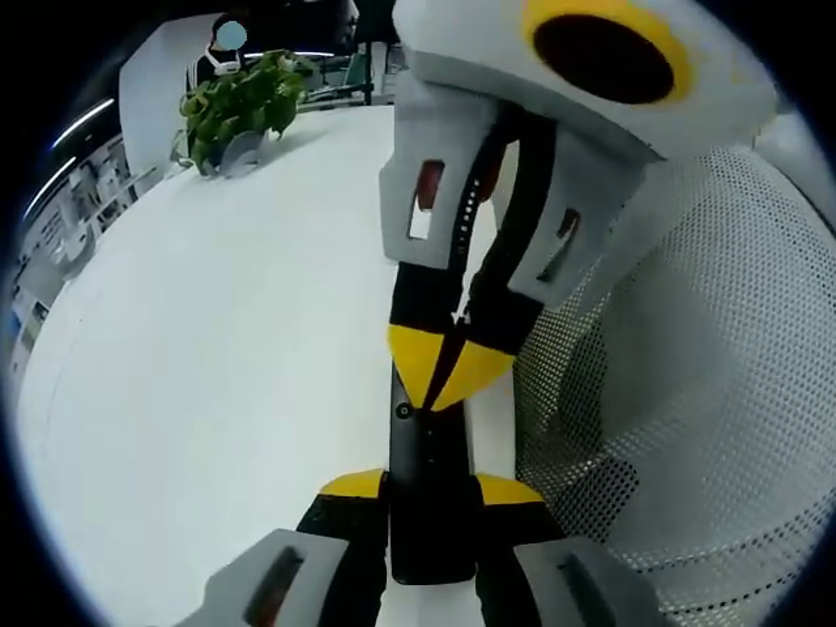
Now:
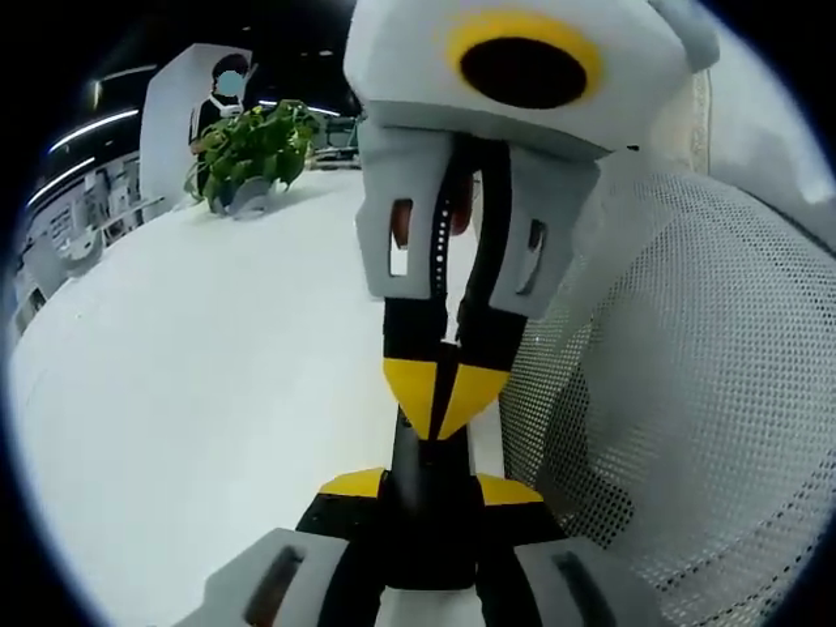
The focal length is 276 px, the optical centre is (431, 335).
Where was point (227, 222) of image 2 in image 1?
[220, 182]
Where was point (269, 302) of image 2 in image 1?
[267, 269]
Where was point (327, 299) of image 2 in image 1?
[327, 259]
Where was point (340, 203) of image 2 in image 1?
[338, 145]
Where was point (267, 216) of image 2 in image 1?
[260, 169]
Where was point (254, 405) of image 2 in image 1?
[260, 390]
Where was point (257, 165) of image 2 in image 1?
[245, 119]
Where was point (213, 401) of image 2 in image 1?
[220, 390]
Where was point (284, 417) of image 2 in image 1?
[291, 400]
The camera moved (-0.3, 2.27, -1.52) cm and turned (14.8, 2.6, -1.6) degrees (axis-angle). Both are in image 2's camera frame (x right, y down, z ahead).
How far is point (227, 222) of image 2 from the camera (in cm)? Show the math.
Same point in image 1: (220, 182)
Lens distortion: too large to triangulate
Depth ~ 43.1 cm
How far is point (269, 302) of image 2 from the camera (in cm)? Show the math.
Same point in image 1: (267, 269)
Lens distortion: too large to triangulate
Depth ~ 22.9 cm
